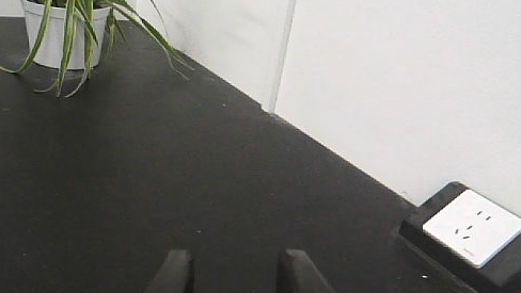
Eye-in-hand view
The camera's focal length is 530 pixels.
### Does the socket at (475, 227) fit in 100 millimetres of space side to side? True or false?
true

